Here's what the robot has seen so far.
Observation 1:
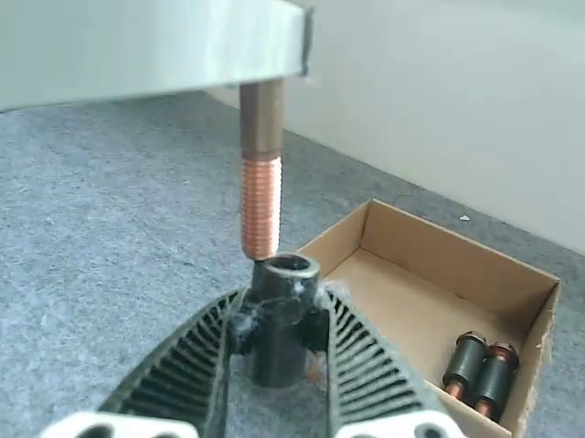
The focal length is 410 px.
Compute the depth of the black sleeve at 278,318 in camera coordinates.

0.106 m

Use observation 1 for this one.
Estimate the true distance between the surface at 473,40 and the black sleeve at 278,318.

0.407 m

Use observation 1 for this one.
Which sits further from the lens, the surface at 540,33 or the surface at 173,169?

the surface at 173,169

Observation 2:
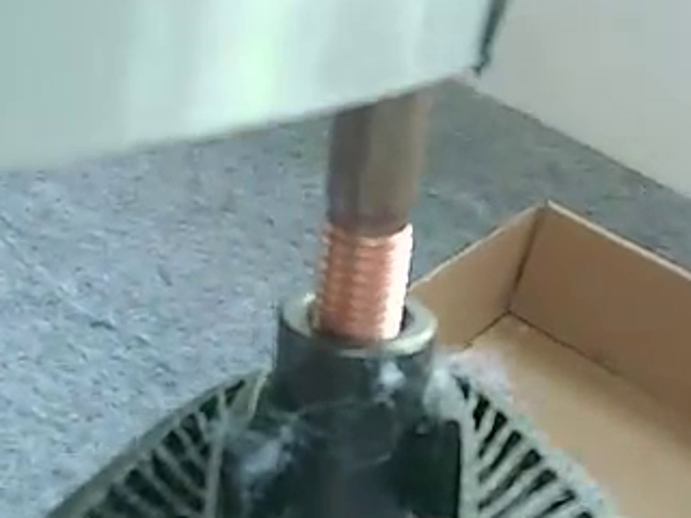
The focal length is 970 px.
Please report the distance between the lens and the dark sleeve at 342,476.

0.110 m

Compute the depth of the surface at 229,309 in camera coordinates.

0.359 m

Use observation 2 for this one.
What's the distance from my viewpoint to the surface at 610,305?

0.349 m

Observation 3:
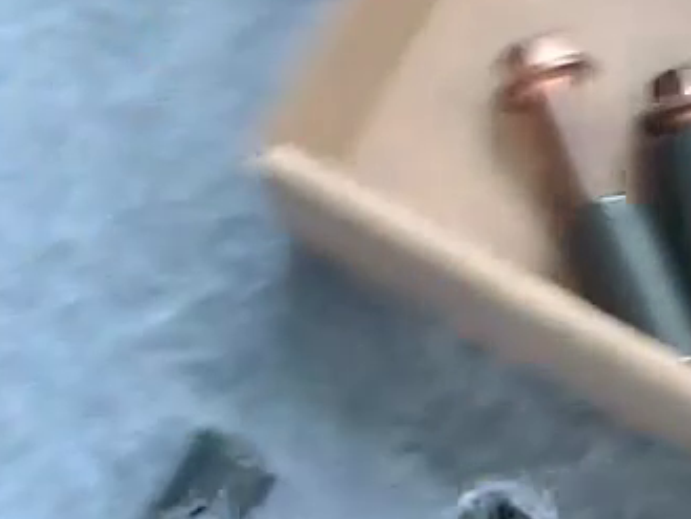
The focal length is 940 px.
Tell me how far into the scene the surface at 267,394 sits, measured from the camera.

0.198 m

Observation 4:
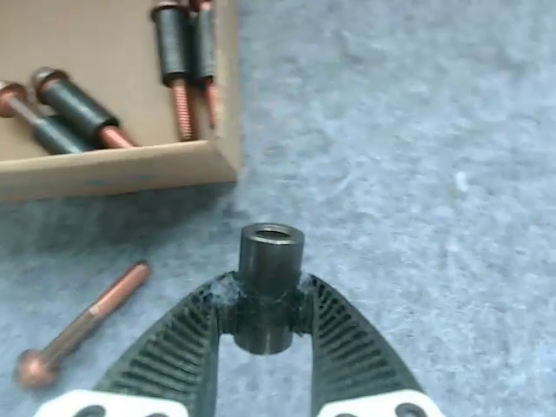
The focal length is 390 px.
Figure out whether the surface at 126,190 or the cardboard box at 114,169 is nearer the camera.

the cardboard box at 114,169

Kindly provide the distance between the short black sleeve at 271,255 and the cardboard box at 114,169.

0.089 m

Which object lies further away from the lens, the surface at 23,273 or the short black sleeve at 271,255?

the surface at 23,273

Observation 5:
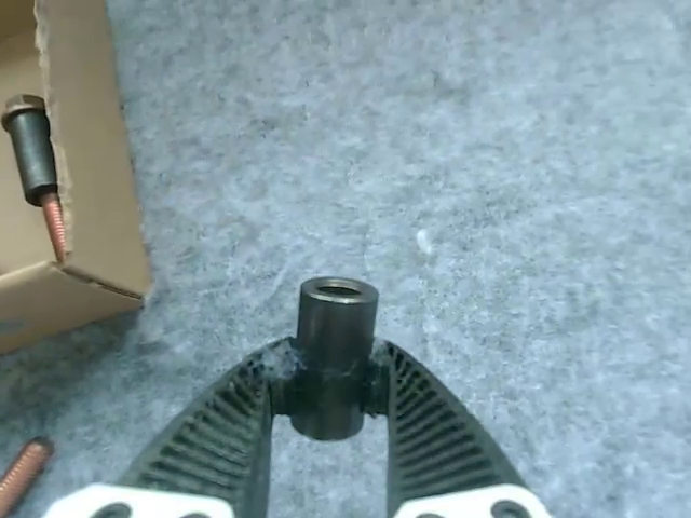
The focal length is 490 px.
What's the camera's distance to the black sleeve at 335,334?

0.108 m

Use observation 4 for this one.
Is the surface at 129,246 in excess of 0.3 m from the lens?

no

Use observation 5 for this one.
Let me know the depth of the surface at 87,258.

0.145 m

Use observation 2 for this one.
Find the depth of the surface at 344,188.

0.104 m

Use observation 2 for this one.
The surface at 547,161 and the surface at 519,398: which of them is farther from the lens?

the surface at 547,161

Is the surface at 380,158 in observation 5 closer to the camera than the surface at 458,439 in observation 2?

no

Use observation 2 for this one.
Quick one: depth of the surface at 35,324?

0.335 m

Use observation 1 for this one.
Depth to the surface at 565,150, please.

0.393 m

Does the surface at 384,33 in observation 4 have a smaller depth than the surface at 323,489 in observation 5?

no

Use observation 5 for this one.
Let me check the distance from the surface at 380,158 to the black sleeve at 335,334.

0.096 m

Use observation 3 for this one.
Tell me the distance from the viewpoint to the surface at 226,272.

0.205 m

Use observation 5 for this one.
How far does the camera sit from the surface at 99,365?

0.180 m

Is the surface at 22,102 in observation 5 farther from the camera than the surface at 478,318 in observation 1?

no

